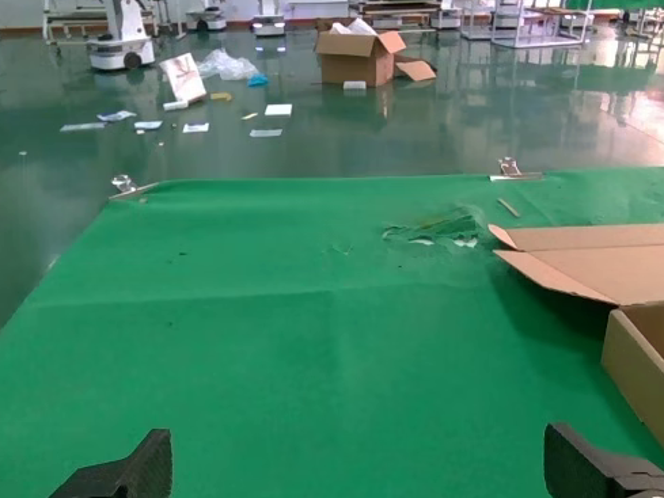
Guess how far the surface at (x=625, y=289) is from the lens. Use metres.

approx. 0.466 metres

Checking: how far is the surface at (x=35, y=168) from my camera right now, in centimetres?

approx. 279.9 centimetres

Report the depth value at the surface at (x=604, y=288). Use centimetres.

approx. 46.6 centimetres

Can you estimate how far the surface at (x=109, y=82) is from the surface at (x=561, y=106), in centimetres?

approx. 349.8 centimetres

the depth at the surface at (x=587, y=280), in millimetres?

approx. 483 millimetres

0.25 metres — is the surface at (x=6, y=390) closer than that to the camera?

no

